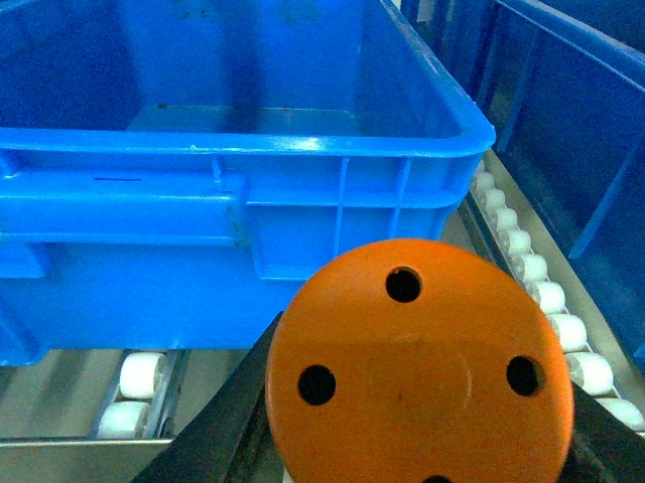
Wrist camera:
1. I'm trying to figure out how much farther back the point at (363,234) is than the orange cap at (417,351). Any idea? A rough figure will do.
about 0.12 metres
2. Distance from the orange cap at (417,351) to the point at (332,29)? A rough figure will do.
about 0.53 metres
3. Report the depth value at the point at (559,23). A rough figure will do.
about 0.32 metres
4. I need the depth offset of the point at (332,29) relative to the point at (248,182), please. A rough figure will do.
about 0.34 metres
